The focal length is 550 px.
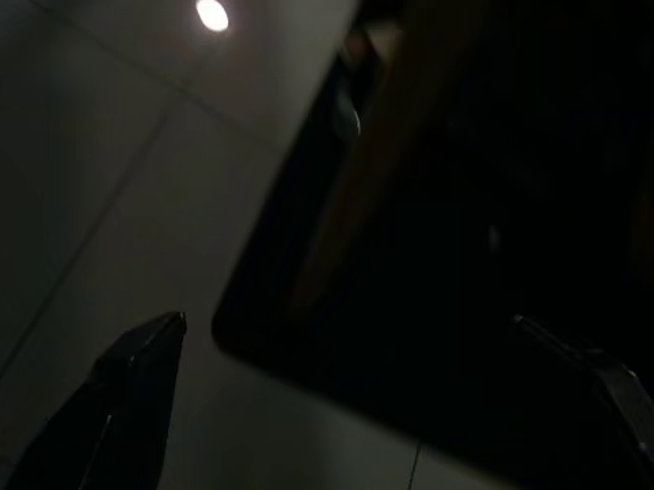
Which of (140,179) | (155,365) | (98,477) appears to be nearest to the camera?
(98,477)

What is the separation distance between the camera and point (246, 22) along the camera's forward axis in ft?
3.10

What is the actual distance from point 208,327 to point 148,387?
67.8 cm

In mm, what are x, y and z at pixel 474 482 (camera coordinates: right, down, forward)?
(237, 383, 863)

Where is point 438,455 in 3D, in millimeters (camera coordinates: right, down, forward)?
(177, 333, 850)

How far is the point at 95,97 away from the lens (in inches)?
31.81

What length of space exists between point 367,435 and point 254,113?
54.0 cm

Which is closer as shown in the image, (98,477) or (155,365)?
(98,477)

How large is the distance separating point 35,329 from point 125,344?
62.6 centimetres

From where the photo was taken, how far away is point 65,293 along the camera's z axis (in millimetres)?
666

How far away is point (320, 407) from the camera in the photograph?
792mm

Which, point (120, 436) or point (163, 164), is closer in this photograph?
point (120, 436)

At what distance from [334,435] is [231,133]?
1.609 feet

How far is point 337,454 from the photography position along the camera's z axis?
0.78 meters

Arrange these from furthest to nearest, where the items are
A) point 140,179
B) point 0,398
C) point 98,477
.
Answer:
point 140,179 > point 0,398 > point 98,477

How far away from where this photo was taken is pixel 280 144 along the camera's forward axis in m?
0.90

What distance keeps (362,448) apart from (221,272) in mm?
337

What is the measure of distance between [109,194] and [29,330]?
220mm

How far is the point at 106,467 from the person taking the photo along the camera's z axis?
0.233 ft

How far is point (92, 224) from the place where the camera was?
0.73 meters

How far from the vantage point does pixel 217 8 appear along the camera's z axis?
3.063 ft

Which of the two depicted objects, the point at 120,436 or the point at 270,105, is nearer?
the point at 120,436

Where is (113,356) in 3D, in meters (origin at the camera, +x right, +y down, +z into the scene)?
(-0.036, 0.019, 0.090)
